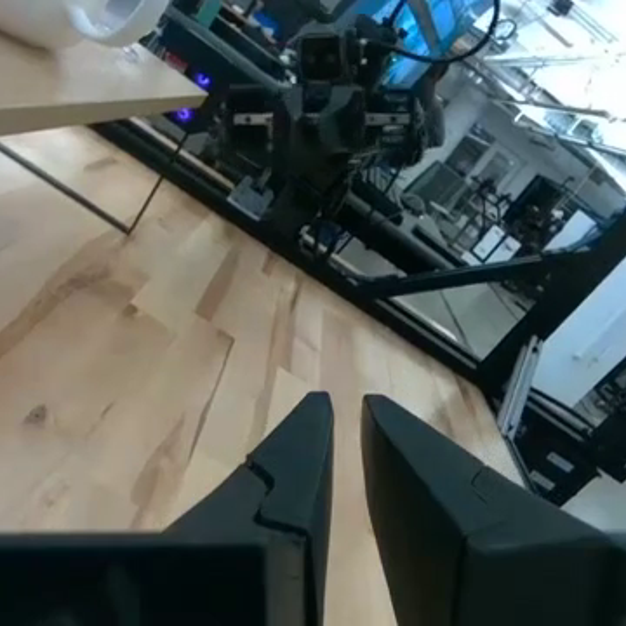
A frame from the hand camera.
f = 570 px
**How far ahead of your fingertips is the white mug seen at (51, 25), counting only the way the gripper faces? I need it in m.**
0.208

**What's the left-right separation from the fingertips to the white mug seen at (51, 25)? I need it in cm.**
left 13.1

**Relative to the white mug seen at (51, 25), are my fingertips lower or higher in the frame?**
lower

